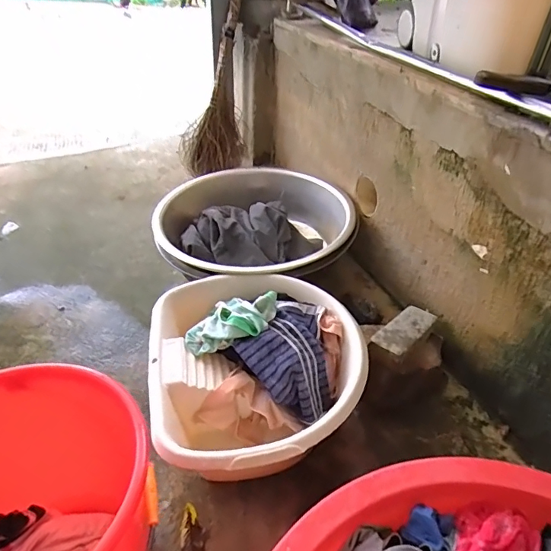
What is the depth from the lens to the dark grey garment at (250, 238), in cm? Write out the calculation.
Edges: (184, 252), (321, 239)
Physical size across the view: about 37.2 cm
Apparent size = sqrt((321 - 184)^2 + (252 - 239)^2) = 138 px
Focal length: about 450 px
Depth = focal length * physical size / apparent size = 450 * 37.2 / 138 = 121.3 cm
